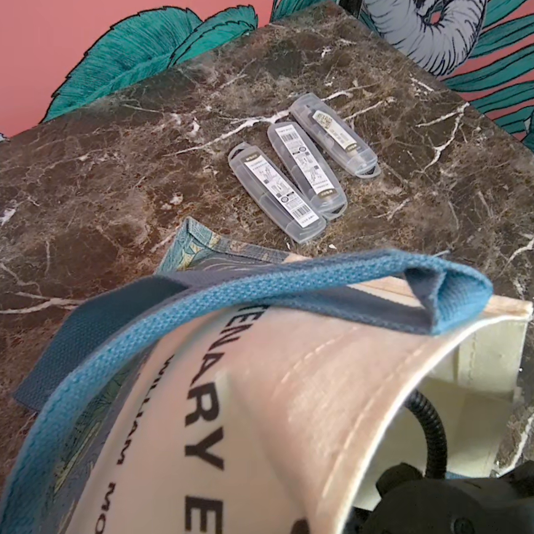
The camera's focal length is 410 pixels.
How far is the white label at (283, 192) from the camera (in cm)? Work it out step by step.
Real size ≈ 10.5 cm
Edge pixels: (252, 157), (312, 224)
Size in the image = √((312 − 252)² + (224 − 157)²) = 90 px
Depth = focal length × real size ÷ size in the image = 410 × 10.5 ÷ 90 = 47.8 cm
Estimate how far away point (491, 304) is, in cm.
12.9
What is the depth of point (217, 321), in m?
0.13
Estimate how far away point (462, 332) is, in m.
0.11
